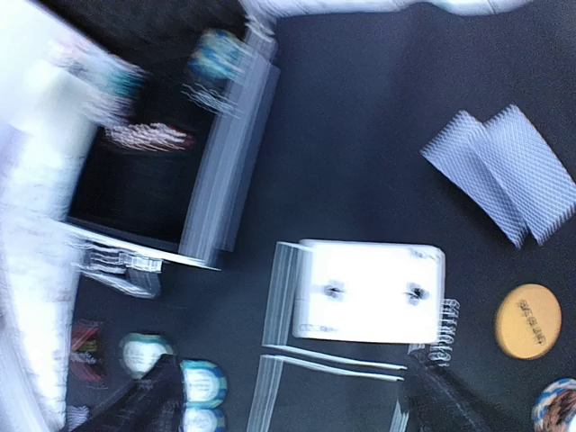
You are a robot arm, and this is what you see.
am i right that the orange button seen at (526, 320) is further from camera than the black mat seen at (360, 135)
Write 1 for yes and 0 for no.
0
Which is farther out, the face-up card seen at (369, 292) or the spot at pixel (139, 118)?
The spot at pixel (139, 118).
Does the spot at pixel (58, 168) or the spot at pixel (317, 329) sit farther from the camera?
The spot at pixel (58, 168).
From the camera's viewpoint, is the spot at pixel (470, 49) closer in than the spot at pixel (58, 297)? Write 1 for yes and 0 for no.
1
camera to the spot at pixel (252, 33) distance pls
Roughly 9.4 inches.
please estimate depth for the spot at pixel (509, 50)
Roughly 7.8 inches.
